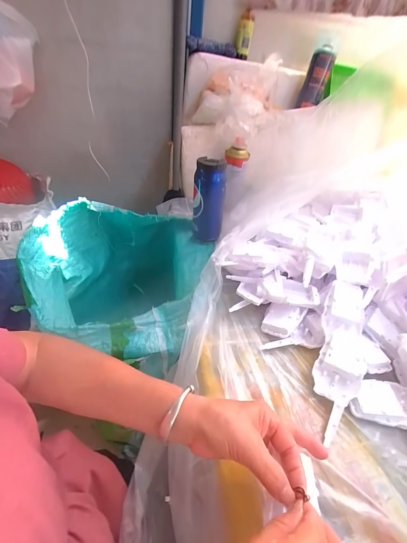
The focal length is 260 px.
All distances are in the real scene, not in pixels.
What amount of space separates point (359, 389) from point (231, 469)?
212 millimetres

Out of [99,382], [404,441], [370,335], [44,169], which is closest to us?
[99,382]

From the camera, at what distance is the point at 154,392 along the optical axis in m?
0.269

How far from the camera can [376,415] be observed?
0.357 meters

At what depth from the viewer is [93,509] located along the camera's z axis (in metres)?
0.331

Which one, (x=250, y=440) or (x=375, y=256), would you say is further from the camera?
(x=375, y=256)

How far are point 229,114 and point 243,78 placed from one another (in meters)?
0.138

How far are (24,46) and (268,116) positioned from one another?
0.623m

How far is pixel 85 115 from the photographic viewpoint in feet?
2.395

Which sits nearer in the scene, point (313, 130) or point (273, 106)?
point (313, 130)

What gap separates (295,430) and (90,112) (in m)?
0.839

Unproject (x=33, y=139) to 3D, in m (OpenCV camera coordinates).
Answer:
(-0.598, -0.465, 0.927)

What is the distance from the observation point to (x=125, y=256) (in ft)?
2.610

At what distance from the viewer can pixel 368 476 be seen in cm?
32.0

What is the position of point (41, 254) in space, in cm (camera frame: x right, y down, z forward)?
(-33.3, -3.5, 54.2)

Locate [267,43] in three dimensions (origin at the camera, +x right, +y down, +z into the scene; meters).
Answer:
(0.174, -0.625, 0.722)

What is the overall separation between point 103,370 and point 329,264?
0.389 m

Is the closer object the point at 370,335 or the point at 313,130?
the point at 370,335

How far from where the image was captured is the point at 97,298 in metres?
0.808

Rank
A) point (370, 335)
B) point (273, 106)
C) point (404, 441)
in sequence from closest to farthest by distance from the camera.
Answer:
point (404, 441) → point (370, 335) → point (273, 106)

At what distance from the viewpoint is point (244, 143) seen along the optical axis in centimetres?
67.7

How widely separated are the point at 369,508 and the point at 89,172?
1127 millimetres

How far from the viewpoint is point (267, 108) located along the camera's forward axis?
77.4 centimetres
